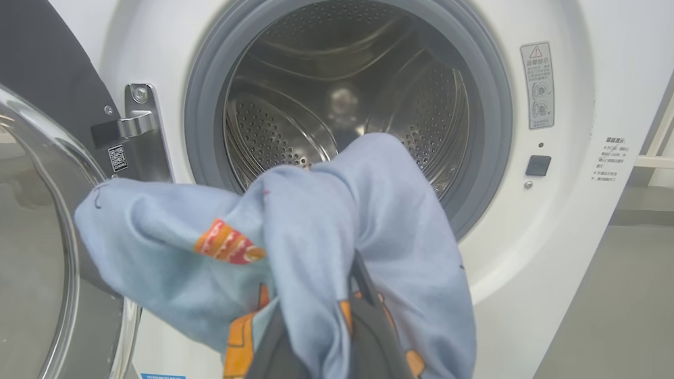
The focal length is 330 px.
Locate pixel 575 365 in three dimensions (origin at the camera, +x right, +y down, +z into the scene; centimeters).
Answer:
(46.8, 34.5, 63.2)

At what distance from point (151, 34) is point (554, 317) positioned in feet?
1.782

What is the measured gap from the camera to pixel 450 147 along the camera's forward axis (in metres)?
0.383

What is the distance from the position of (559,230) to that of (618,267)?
2.645ft

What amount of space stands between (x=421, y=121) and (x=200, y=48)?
24.8cm

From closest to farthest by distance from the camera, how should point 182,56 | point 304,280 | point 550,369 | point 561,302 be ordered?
point 304,280
point 182,56
point 561,302
point 550,369

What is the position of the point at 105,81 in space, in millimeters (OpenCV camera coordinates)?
(-204, -95, 287)

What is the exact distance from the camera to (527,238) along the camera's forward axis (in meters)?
0.376

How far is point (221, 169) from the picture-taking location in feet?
1.162

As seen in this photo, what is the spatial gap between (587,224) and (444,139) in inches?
7.06

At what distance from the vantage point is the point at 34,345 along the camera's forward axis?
23.6 cm

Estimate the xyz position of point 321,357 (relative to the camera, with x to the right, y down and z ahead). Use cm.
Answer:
(-0.3, 3.4, 6.7)

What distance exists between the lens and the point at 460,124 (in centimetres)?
36.4

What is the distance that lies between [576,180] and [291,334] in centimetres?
37.1

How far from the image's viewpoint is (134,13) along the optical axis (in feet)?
0.888

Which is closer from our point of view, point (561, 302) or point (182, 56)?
point (182, 56)

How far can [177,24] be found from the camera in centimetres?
27.9

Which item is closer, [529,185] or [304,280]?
[304,280]

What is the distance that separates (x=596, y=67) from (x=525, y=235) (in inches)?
7.24

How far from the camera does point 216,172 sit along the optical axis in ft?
1.114

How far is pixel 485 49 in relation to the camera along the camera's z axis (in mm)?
296

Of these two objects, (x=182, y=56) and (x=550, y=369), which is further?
(x=550, y=369)

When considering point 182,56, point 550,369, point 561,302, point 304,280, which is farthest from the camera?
point 550,369
